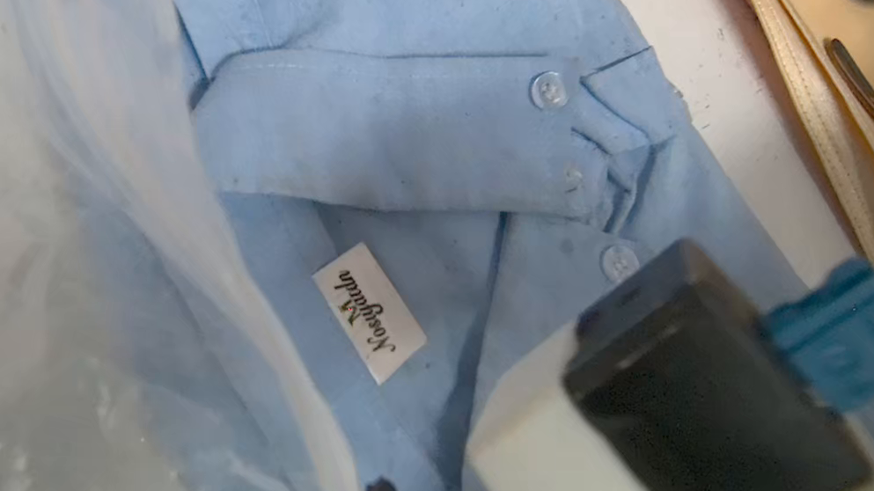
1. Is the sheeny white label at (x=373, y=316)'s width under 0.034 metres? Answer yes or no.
yes
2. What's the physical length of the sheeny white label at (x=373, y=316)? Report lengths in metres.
0.031
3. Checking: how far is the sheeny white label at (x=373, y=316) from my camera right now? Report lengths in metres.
0.162
